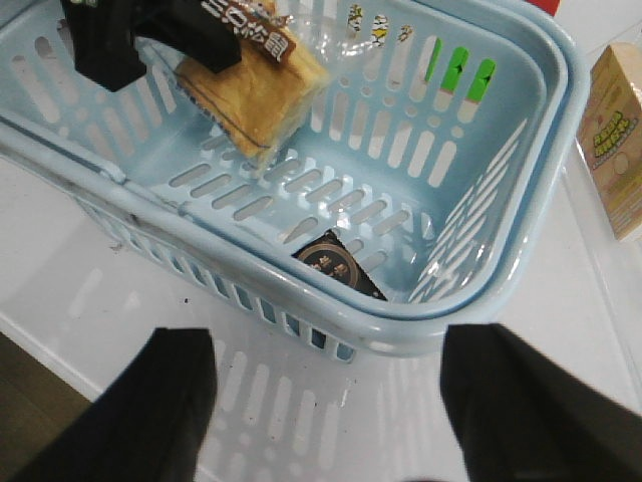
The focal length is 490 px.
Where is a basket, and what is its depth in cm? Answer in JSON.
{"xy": [426, 156], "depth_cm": 40.2}
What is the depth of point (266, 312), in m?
0.342
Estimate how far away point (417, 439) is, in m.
0.349
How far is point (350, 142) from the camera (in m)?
0.430
